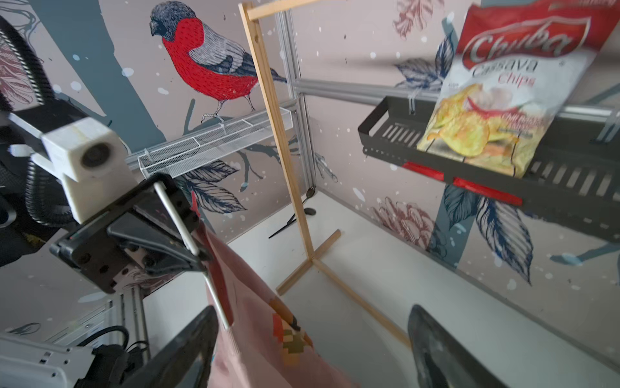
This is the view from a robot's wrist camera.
To line the gripper up with the tray at x=567, y=190, it needs to move 301 mm right.
